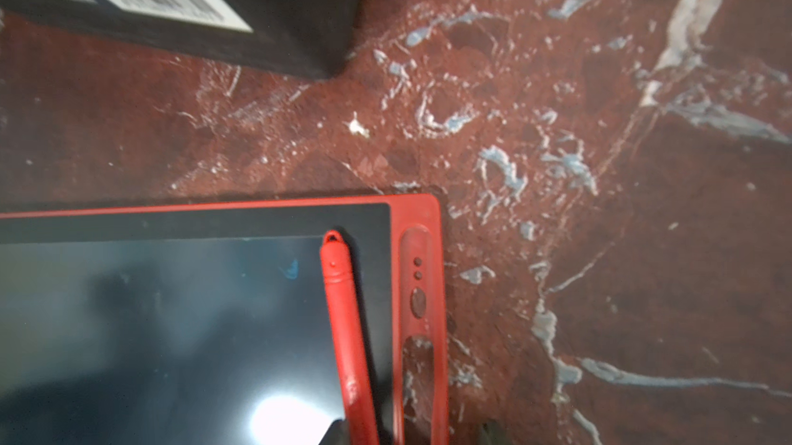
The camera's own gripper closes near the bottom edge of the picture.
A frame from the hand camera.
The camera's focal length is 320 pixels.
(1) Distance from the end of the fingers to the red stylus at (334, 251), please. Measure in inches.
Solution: 2.2in.
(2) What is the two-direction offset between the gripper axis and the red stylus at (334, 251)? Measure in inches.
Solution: Left: 1.0in, then up: 1.7in.
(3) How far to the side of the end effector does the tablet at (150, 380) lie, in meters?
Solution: Left: 0.094m.
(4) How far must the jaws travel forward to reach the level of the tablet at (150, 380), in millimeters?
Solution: 20mm.
